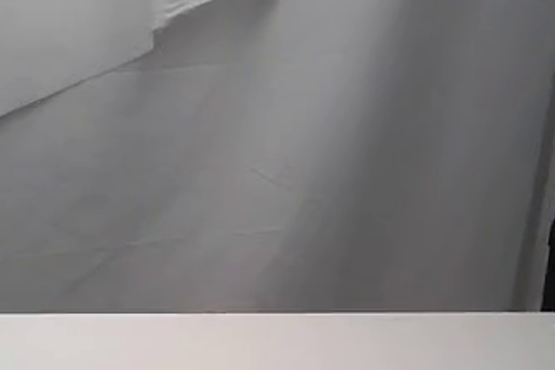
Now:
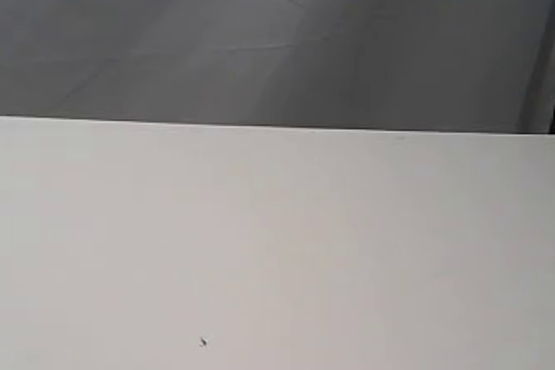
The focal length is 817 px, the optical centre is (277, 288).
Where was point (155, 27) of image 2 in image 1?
[161, 216]
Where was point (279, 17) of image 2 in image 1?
[277, 203]
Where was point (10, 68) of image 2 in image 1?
[24, 260]
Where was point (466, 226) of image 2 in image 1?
out of view
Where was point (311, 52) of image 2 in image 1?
[308, 233]
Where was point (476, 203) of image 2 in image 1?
out of view
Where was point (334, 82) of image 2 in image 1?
[332, 260]
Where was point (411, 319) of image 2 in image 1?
out of view
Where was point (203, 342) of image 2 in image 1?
out of view
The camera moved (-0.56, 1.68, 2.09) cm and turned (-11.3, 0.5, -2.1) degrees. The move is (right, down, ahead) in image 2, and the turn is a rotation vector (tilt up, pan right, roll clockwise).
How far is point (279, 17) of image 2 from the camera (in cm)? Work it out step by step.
In image 1: (277, 203)
Lens distortion: small
With the camera's turn undone = (277, 203) rotated by (11.3, -0.5, 2.1) degrees = (276, 34)
Disparity in y = 34 - 17 = 17 px
Pixels from centre = 34 - 288 = -254 px
Depth = (focal length * move down - pixels from centre * move ahead) / disparity = (817 * 1.68 - (-254) * 2.09) / 17 = (1372.56 - (-530.86)) / 17 = 1903.42 / 17 = 112.0 cm
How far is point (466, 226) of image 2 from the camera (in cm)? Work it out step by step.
In image 1: out of view, so can't triangulate
Depth ≈ 55.6 cm
